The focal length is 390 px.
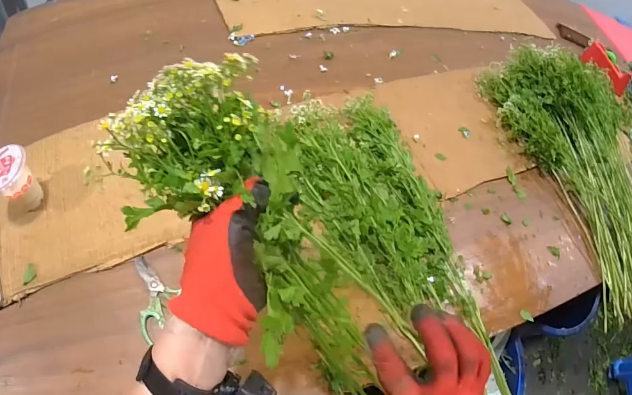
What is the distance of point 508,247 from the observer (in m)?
0.704

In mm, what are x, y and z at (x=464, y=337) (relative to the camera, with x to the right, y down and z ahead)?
(120, 107, 283)

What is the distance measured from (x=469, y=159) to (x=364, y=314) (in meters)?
0.405

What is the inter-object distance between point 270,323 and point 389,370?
0.098 m

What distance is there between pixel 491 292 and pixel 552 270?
179 mm

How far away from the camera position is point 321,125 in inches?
26.35

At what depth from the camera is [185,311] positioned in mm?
263

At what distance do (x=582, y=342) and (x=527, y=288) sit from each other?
3.976ft

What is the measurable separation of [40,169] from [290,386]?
58.4 centimetres

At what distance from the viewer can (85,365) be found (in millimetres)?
469

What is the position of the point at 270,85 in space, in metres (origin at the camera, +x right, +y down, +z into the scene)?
(-0.089, -0.233, 0.782)

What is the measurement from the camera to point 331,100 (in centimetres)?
78.8

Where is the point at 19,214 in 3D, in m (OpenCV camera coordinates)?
(-0.511, 0.002, 0.542)

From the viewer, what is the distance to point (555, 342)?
139.2 centimetres

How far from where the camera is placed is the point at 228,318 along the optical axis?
0.267 meters

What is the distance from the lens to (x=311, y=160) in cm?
66.6

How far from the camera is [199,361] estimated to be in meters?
0.260

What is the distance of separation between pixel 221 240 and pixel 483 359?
0.231m
